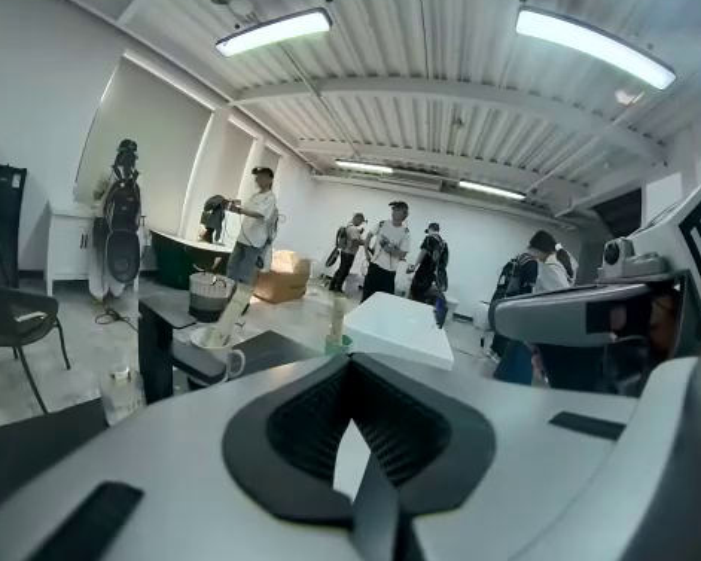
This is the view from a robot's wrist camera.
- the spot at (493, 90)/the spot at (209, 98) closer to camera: The spot at (493, 90)
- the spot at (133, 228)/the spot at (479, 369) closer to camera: The spot at (133, 228)
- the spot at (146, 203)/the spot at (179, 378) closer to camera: The spot at (179, 378)
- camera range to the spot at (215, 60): 5.5 feet
